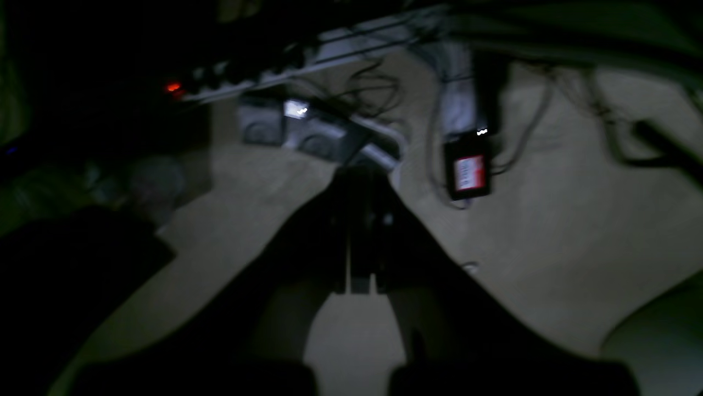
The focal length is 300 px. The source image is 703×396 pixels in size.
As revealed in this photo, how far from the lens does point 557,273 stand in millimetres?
929

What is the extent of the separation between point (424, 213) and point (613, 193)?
0.506 metres

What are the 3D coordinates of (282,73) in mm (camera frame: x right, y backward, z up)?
(-141, -555, 237)

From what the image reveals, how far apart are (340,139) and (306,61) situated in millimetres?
200

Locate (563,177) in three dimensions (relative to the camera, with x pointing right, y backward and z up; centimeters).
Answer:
(53.8, -77.6, 6.1)

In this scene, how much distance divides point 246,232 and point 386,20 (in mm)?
656

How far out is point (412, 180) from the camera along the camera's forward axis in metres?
0.784

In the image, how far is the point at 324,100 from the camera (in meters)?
0.687

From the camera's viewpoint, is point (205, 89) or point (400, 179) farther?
point (400, 179)

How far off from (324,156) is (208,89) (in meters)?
0.280

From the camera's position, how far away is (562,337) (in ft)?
3.528

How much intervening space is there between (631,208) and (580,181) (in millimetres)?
188

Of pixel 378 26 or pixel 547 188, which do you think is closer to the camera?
pixel 378 26

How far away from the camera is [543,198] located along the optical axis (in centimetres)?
80.8

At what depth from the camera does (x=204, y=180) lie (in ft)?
2.583

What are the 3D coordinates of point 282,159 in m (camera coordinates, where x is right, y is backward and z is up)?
(-0.189, -0.750, 0.106)

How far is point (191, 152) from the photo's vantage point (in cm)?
74.9

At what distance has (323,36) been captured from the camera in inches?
21.18

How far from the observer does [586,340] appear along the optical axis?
108.1 cm

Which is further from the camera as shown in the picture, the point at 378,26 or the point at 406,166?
the point at 406,166

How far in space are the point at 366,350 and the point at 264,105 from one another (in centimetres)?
84.0
